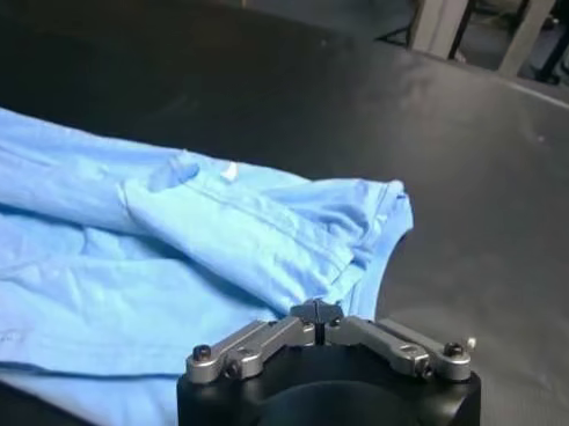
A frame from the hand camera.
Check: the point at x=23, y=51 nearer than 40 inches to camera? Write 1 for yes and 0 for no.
1
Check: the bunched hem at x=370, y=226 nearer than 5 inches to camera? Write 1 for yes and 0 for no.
0
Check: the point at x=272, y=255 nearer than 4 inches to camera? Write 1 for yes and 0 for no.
0
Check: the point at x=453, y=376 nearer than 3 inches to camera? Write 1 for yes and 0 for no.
0
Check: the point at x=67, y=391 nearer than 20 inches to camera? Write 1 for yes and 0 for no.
1
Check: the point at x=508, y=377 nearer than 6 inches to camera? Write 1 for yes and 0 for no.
0
